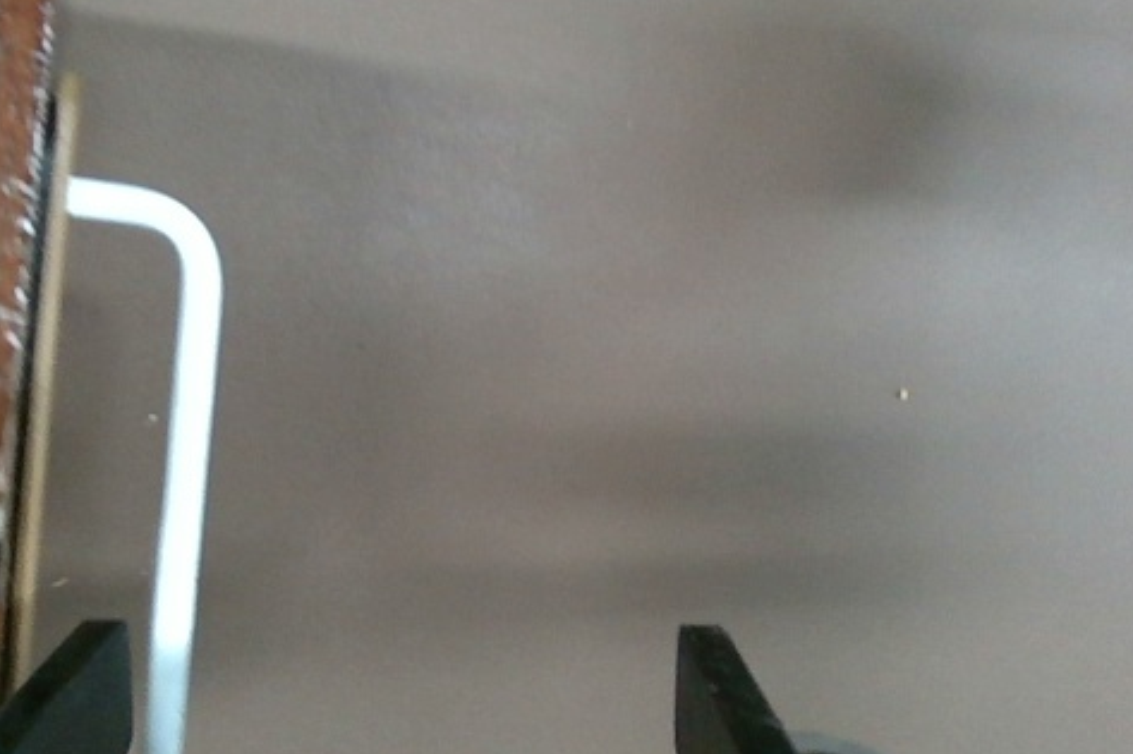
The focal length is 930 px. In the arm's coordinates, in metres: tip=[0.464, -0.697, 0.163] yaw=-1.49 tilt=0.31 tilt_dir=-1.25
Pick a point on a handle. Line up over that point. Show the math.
Handle: at (183, 537)
Where the gripper would land: (290, 497)
Offset right in the picture ≈ -0.037 m
Offset up in the picture ≈ -0.011 m
Picture right, in the arm's axes = (cos(yaw), sin(yaw)) = (cos(-1.49), sin(-1.49)) = (0.081, -0.997)
Picture up, in the arm's axes = (-sin(yaw), cos(yaw)) = (0.997, 0.081)
Move = offset right × picture right + offset up × picture up = -0.037 × (0.081, -0.997) + (-0.011) × (0.997, 0.081) = (-0.014, 0.036) m
New position = tip + move = (0.464, -0.697) + (-0.014, 0.036) = (0.450, -0.661) m
Length of the move = √((-0.014)² + 0.036²) = 0.039 m
Lined up to begin with (within 0.02 m)? 0.039 ≥ 0.02, so no
